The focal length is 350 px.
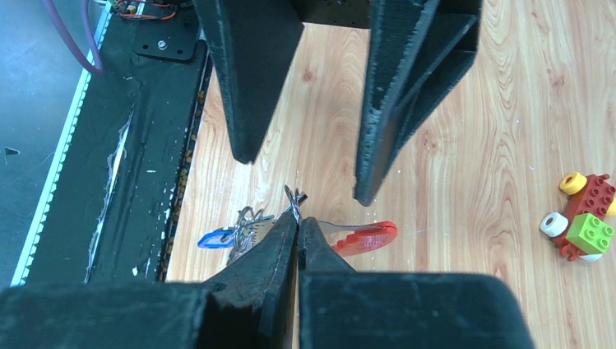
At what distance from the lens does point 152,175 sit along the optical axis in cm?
38.3

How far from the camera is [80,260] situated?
34.6cm

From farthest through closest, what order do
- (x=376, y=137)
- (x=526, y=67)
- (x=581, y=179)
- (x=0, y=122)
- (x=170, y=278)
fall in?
(x=526, y=67) → (x=581, y=179) → (x=0, y=122) → (x=170, y=278) → (x=376, y=137)

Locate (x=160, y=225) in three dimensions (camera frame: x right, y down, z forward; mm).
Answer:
(-153, 54, 368)

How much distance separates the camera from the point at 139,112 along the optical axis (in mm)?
401

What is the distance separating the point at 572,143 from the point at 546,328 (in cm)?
24.0

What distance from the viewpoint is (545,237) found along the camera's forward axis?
0.412 m

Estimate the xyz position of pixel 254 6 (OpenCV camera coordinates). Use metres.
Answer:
(-0.022, -0.069, 0.146)

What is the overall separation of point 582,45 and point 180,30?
0.565 metres

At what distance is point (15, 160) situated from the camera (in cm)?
36.9

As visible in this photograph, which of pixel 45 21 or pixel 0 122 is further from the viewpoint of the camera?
pixel 45 21

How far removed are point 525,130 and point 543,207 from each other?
102 mm

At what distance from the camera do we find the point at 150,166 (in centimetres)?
38.6

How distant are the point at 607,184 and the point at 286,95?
397 millimetres

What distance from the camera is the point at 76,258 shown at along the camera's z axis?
347mm

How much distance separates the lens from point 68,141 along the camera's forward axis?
1.250 ft

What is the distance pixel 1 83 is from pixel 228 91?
1.301 feet

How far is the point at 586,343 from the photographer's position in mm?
379

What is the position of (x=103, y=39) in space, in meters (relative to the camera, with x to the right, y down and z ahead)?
(-0.244, -0.161, 0.423)

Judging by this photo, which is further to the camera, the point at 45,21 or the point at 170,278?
the point at 45,21

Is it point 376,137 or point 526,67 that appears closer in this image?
point 376,137

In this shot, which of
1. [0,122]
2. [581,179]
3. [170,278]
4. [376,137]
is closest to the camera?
[376,137]
